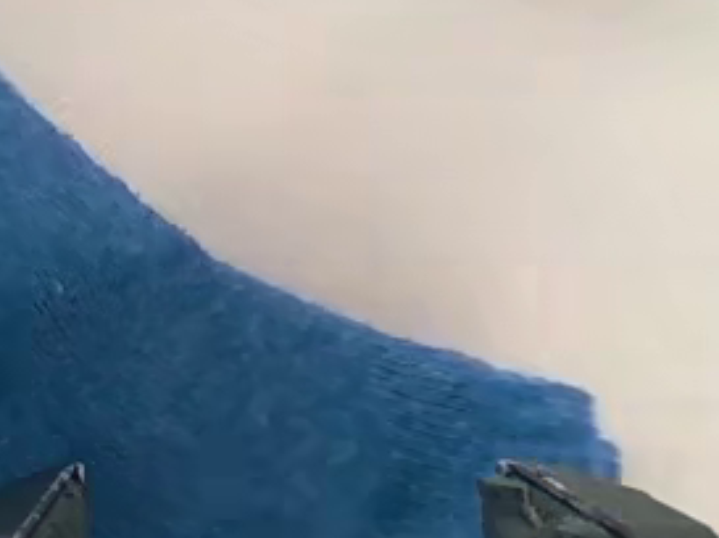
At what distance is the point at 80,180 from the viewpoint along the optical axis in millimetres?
122

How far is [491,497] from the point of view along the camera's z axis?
9.5 centimetres

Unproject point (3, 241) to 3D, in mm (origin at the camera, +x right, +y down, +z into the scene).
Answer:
(-38, -3, 109)

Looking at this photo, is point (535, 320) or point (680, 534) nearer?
point (680, 534)

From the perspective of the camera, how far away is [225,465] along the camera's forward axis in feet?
0.364

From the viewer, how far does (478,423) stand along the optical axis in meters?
0.125

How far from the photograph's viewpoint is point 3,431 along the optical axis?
103 mm

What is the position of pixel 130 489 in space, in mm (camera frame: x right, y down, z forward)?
(-24, 23, 105)

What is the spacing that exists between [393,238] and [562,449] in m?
0.059

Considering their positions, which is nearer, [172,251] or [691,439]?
[172,251]

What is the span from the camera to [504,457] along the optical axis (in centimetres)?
12.4

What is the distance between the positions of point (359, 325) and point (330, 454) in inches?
0.87

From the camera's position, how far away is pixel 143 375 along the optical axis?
11.3cm

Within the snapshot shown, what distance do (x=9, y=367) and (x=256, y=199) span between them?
7.5 cm

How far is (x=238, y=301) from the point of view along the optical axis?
0.415 ft

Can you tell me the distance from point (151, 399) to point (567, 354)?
8.2 cm

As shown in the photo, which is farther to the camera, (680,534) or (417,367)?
(417,367)

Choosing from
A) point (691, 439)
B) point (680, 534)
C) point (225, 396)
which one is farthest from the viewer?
point (691, 439)

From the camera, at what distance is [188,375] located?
11.6cm

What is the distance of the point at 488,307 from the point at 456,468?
57 millimetres

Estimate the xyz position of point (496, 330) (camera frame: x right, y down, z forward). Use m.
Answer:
(0.021, 0.010, 0.171)

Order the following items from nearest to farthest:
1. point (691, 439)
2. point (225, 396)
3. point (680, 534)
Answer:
1. point (680, 534)
2. point (225, 396)
3. point (691, 439)

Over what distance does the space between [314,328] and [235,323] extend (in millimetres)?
11
